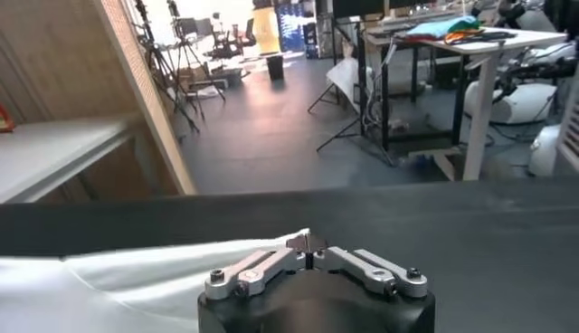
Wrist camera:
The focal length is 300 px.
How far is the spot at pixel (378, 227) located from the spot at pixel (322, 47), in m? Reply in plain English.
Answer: Measured in 3D, the distance from the spot at pixel (378, 227) to the spot at pixel (322, 47) is 5.806 m.
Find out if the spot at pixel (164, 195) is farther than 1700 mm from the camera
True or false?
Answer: false
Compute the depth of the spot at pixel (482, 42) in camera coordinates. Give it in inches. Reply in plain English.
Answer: Measured from the camera, the spot at pixel (482, 42) is 47.0 in away.
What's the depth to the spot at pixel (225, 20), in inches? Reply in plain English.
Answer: Along the camera's viewing axis, the spot at pixel (225, 20) is 212.6 in out.
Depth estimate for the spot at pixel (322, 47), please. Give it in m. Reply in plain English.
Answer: The z-distance from the camera to the spot at pixel (322, 47) is 5.643 m.
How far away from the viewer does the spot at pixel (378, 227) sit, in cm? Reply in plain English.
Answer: The spot at pixel (378, 227) appears at a camera distance of 36.9 cm.
